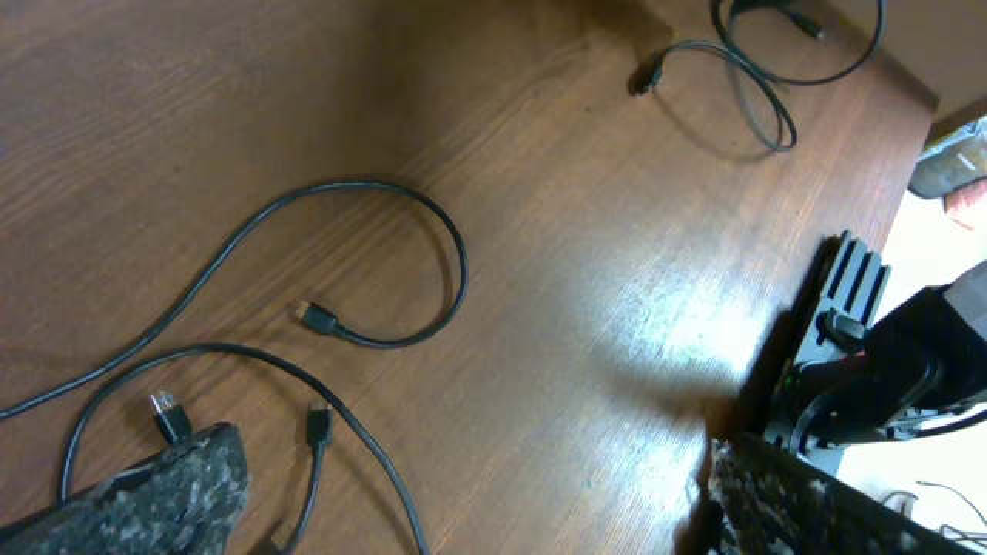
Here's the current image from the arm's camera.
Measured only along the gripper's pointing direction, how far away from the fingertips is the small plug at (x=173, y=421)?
about 6.1 in
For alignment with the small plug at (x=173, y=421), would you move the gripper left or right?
left
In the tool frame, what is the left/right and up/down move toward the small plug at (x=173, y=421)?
left: 7.5 in, down: 5.2 in
